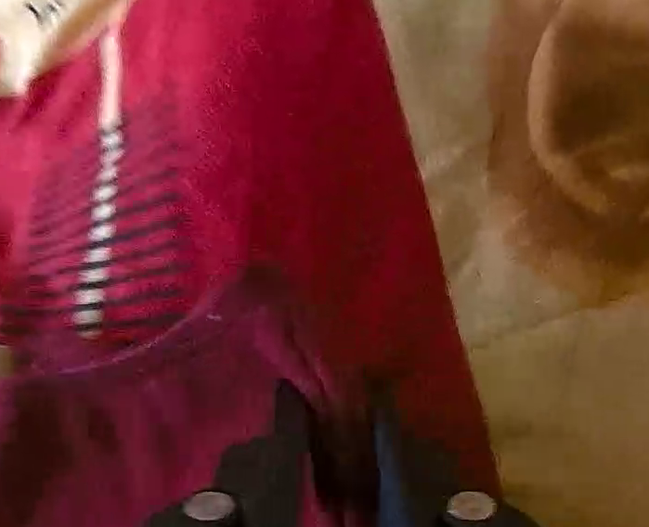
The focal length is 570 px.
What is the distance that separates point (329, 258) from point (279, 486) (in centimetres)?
10.1

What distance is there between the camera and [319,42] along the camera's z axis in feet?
0.65

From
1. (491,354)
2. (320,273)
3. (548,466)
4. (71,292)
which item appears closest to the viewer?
(548,466)

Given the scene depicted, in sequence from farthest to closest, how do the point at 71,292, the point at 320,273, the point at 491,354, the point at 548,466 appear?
the point at 71,292 → the point at 320,273 → the point at 491,354 → the point at 548,466

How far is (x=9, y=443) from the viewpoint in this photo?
158 mm

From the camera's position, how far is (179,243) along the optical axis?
0.19m

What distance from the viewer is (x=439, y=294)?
17.1 cm

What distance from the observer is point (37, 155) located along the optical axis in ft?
0.89

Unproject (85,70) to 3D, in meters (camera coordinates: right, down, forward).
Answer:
(-0.122, -0.097, 0.262)

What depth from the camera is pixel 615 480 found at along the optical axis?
0.12 m

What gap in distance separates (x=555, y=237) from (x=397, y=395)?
0.221 feet

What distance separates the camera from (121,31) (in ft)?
0.82

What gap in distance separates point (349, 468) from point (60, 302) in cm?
15.6

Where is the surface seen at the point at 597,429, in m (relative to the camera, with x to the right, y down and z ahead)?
(0.071, 0.043, 0.132)

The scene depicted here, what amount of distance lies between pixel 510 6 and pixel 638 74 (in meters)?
0.05

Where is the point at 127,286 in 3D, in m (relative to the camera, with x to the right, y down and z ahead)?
(-0.071, 0.009, 0.198)

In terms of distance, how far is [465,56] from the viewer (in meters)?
0.19

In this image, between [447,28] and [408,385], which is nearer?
[408,385]

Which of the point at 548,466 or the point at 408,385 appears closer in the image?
the point at 548,466

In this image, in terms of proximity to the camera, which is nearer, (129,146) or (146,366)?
(146,366)

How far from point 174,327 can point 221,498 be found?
4.04 inches

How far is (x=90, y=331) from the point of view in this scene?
0.20 meters

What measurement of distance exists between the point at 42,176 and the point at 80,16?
3.79 inches
